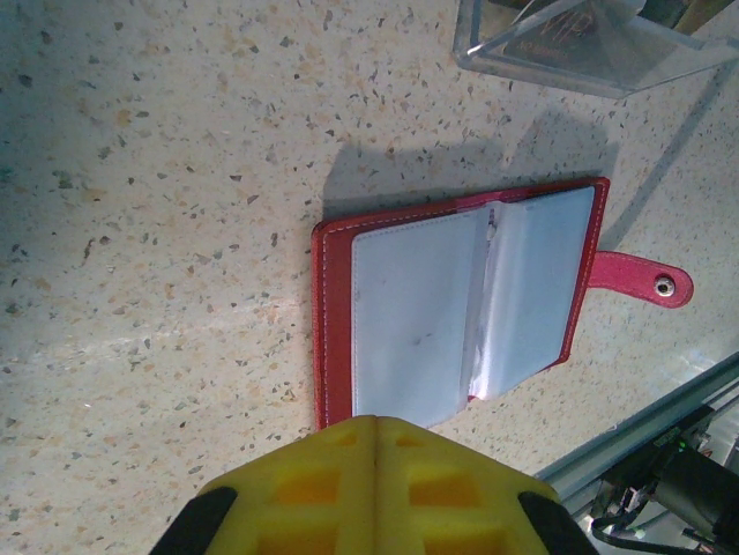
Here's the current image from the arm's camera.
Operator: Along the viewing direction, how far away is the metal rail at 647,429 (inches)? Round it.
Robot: 16 in from the camera.
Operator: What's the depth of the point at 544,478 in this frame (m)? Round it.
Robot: I'd estimate 0.31 m.
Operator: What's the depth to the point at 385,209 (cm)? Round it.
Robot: Roughly 15 cm.
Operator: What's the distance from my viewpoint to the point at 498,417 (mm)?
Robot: The point at 498,417 sits about 247 mm away.
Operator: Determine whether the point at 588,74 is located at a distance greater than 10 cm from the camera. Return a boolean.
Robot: true
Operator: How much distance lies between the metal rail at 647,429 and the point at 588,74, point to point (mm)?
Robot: Estimated: 357 mm.
